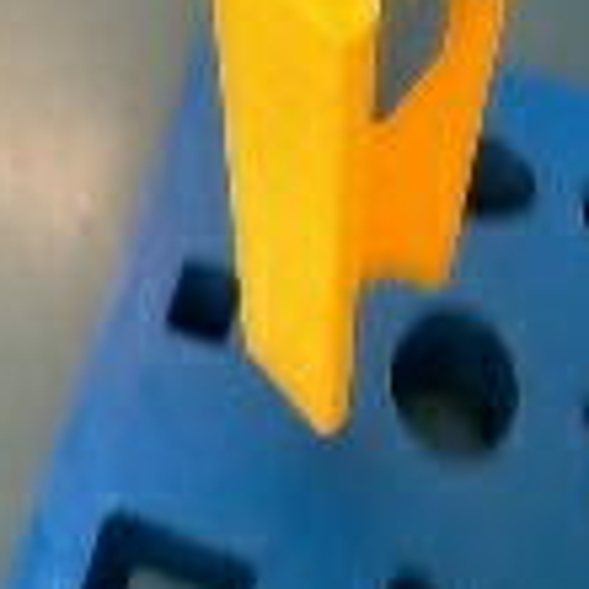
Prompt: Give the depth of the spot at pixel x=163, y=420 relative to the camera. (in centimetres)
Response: Approximately 28.0 centimetres.

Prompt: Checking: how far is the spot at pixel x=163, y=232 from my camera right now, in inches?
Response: Approximately 12.1 inches.

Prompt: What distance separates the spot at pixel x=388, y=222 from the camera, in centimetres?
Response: Approximately 18.8 centimetres.

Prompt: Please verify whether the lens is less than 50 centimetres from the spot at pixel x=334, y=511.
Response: Yep.

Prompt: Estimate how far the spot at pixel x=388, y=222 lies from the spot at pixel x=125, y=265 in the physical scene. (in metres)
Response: Approximately 0.140 metres.

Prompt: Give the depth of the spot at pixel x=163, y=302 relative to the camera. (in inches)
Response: Approximately 11.7 inches.

